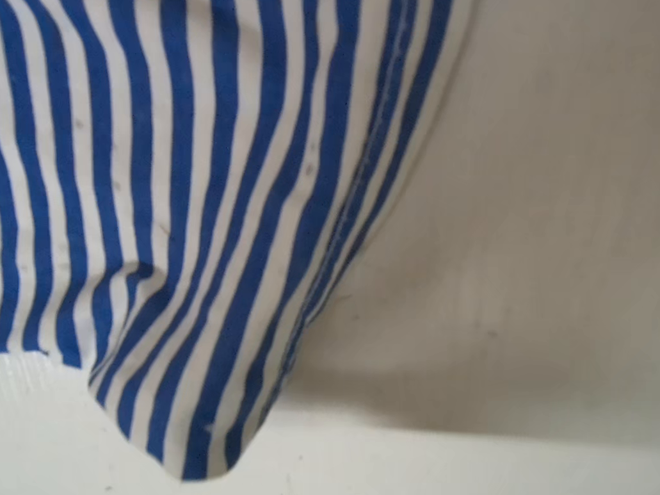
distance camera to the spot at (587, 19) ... 8.9 centimetres
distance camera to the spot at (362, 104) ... 8.8 centimetres
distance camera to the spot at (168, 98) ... 8.9 centimetres
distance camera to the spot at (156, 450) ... 8.2 centimetres
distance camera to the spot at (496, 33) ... 9.0 centimetres
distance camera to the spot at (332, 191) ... 9.1 centimetres
